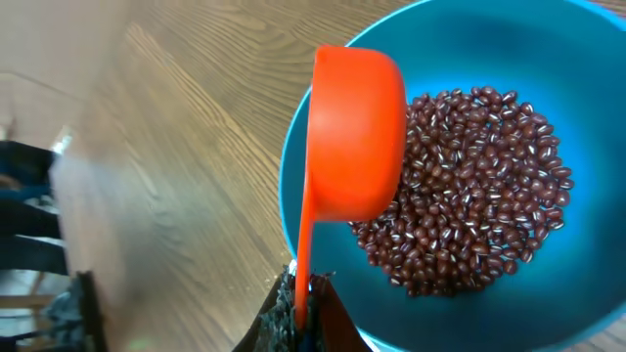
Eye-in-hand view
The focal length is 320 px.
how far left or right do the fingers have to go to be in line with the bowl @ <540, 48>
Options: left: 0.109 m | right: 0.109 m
right: 0.109 m
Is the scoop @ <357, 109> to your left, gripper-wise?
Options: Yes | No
No
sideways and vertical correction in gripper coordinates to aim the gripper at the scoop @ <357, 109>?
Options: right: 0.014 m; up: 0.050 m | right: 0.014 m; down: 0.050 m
right: 0.014 m; up: 0.050 m
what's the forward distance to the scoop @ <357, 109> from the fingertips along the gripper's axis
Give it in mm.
20 mm
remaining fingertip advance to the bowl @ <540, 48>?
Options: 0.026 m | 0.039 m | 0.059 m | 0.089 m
0.089 m
